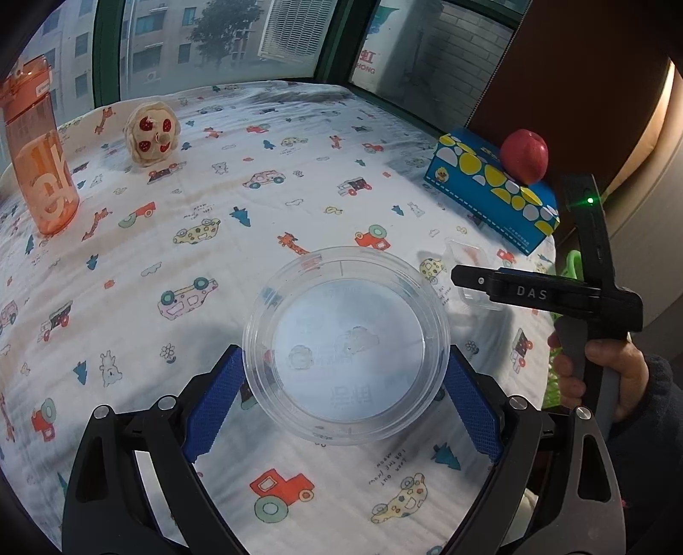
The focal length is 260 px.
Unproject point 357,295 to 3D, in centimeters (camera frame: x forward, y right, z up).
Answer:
(12.6, 0.7, -0.9)

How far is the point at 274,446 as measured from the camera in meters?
0.139

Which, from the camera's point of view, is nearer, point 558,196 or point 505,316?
point 505,316

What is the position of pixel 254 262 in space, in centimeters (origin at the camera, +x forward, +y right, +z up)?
(22.0, -7.8, 1.2)

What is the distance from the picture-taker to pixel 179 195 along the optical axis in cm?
24.2

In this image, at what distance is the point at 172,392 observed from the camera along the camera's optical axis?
0.453 feet

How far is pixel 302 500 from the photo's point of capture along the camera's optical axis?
0.120 m

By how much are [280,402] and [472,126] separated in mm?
555

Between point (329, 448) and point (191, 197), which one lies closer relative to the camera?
point (329, 448)

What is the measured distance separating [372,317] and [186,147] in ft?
1.177

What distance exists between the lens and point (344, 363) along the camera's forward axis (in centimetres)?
11.5

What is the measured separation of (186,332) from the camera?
16.7 centimetres

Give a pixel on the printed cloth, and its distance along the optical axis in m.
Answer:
(171,239), 0.208 m

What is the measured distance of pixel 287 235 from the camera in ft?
0.818

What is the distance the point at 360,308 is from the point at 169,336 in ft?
0.474

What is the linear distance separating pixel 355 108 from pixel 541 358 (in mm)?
637

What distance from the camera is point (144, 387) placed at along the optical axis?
5.20 inches

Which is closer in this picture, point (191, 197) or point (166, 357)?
point (166, 357)

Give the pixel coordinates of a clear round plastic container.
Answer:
(346, 346)
